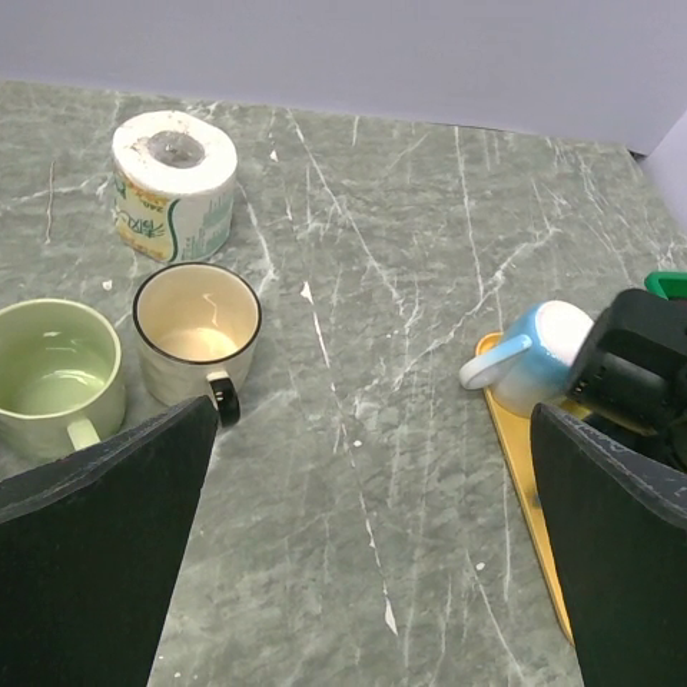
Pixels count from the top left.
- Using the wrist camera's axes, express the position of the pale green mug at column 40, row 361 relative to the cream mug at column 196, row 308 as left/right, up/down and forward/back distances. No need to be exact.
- 0.10 m left; 0.04 m down; 0.05 m back
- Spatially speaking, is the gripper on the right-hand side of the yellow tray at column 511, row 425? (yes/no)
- no
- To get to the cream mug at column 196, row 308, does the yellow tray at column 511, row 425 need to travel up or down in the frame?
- up
